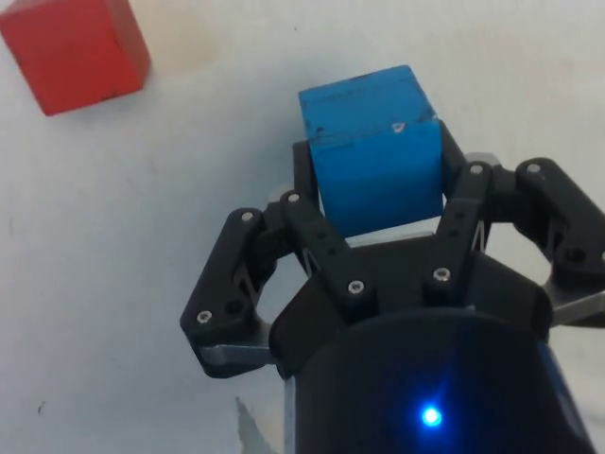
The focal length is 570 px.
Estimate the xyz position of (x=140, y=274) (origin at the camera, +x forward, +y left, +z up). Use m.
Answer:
(0.399, 0.113, -0.026)

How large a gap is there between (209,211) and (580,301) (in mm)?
267

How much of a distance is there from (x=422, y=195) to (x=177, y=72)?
17.6 cm

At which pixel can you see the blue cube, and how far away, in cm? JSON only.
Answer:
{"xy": [375, 159], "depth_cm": 20.4}

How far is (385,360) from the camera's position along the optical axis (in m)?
0.11

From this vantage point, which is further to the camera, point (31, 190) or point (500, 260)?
point (500, 260)

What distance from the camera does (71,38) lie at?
0.845 feet

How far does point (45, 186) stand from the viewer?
35.3 centimetres

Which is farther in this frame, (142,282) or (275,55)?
(142,282)

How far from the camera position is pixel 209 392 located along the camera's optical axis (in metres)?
0.47

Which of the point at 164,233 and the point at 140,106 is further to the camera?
the point at 164,233

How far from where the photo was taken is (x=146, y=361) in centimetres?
44.6

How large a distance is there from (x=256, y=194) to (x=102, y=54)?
13.8 centimetres

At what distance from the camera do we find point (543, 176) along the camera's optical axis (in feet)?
0.59

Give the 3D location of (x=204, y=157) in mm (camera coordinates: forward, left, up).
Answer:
(355, 62, 49)

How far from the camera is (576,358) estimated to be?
0.51 meters

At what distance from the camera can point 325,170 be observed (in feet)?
0.67

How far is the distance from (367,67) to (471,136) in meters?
0.09

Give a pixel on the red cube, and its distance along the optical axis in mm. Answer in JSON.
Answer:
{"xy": [75, 52], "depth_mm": 261}
